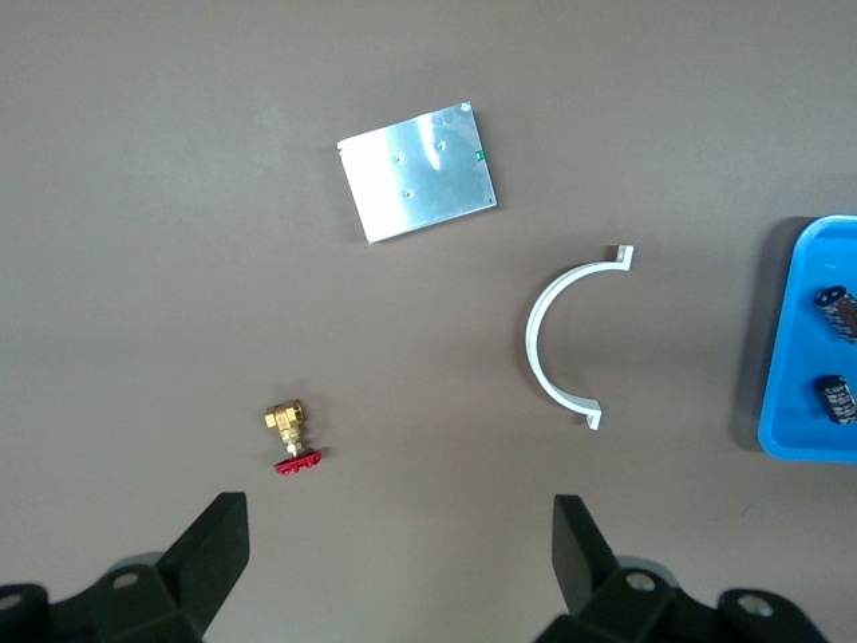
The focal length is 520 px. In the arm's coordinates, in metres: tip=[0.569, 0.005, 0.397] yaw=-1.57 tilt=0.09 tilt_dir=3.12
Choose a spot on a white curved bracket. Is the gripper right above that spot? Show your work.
White curved bracket: pixel (581, 405)
Going straight down, the gripper lands at: (423, 316)
Offset right in the picture ≈ 0.168 m
Offset up in the picture ≈ -0.097 m
Picture right, in the arm's axes = (cos(yaw), sin(yaw)) = (cos(-1.57), sin(-1.57)) = (0.001, -1.000)
Picture up, in the arm's axes = (-sin(yaw), cos(yaw)) = (1.000, 0.001)
Move = offset right × picture right + offset up × picture up = 0.168 × (0.001, -1.000) + (-0.097) × (1.000, 0.001) = (-0.097, -0.168) m
Target = tip + move = (0.569, 0.005) + (-0.097, -0.168) = (0.472, -0.163) m
Distance to move = √((-0.097)² + (-0.168)²) = 0.194 m
Lined up (within 0.02 m)? 0.194 ≥ 0.02, so no
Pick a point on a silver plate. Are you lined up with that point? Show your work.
Silver plate: pixel (418, 170)
Going straight down, the gripper lands at: (423, 316)
Offset right in the picture ≈ -0.001 m
Offset up in the picture ≈ 0.147 m
Picture right, in the arm's axes = (cos(yaw), sin(yaw)) = (cos(-1.57), sin(-1.57)) = (0.001, -1.000)
Picture up, in the arm's axes = (-sin(yaw), cos(yaw)) = (1.000, 0.001)
Move = offset right × picture right + offset up × picture up = -0.001 × (0.001, -1.000) + 0.147 × (1.000, 0.001) = (0.147, 0.001) m
Target = tip + move = (0.569, 0.005) + (0.147, 0.001) = (0.716, 0.006) m
Distance to move = √(0.147² + 0.001²) = 0.147 m
Lined up (within 0.02 m)? 0.147 ≥ 0.02, so no
